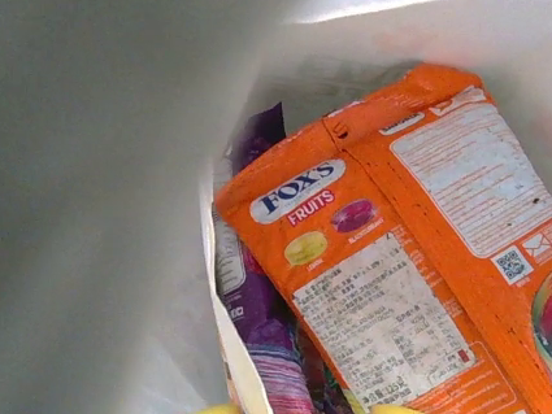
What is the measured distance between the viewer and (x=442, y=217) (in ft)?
0.651

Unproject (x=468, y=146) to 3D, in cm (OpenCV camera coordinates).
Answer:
(8.0, -2.5, 21.0)

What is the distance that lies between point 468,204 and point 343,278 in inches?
2.28

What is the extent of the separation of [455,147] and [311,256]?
7.5cm

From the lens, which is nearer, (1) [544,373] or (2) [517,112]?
(1) [544,373]

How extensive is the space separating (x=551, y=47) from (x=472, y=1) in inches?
1.93

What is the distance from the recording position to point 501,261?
0.190m

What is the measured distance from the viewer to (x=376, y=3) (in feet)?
0.622

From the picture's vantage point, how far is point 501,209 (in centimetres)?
19.8

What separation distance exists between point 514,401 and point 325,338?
74mm

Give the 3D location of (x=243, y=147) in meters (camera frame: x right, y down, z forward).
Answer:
(-0.014, -0.027, 0.233)

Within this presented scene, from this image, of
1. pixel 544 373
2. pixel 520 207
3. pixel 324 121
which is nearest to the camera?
pixel 544 373

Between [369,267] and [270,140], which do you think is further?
[270,140]

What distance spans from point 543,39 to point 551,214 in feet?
0.243

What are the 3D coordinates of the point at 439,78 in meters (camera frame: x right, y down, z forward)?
(0.073, -0.057, 0.228)

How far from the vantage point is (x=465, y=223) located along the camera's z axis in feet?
0.645

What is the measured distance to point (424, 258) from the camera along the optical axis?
0.195 metres

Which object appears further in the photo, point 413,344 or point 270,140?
point 270,140

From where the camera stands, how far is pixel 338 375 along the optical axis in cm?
19.7

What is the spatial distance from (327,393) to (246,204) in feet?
0.295

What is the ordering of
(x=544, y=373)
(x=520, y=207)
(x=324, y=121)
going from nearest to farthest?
(x=544, y=373)
(x=520, y=207)
(x=324, y=121)

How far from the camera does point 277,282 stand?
0.205 m

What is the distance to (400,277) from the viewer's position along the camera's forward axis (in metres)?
0.195
